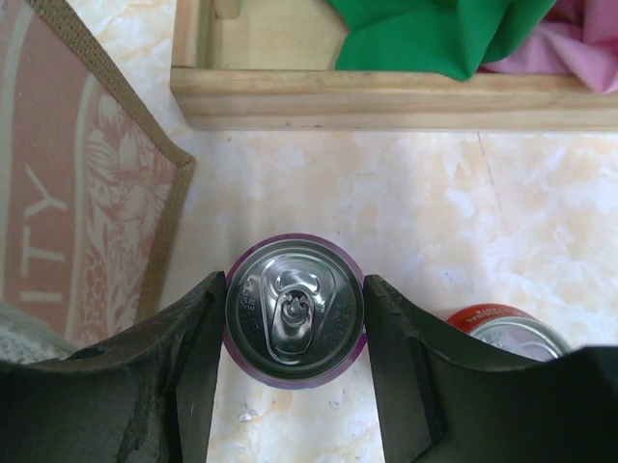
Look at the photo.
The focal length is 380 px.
Judging by eye, pixel x=98, y=198 is 17 cm from the camera.
Judging by eye, the purple can at pixel x=294, y=309 is 14 cm from the camera.
Judging by eye, pixel x=456, y=136 is 29 cm from the camera.
